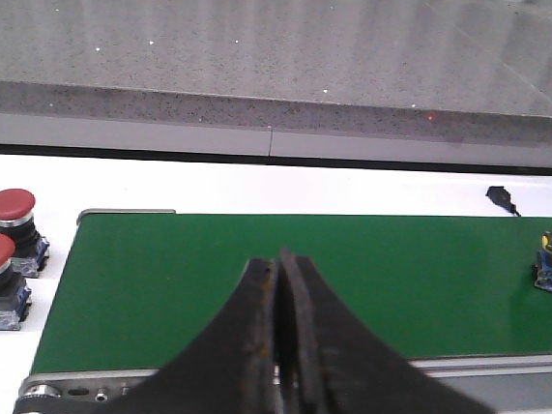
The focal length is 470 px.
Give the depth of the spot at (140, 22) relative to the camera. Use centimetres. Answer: I'd estimate 71.5 cm.
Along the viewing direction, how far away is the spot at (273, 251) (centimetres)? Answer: About 39.0 cm.
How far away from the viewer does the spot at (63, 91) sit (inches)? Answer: 20.9 in.
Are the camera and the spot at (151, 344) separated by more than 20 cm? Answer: yes
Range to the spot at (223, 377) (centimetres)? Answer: Its depth is about 6.4 cm.
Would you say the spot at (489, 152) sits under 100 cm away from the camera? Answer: yes
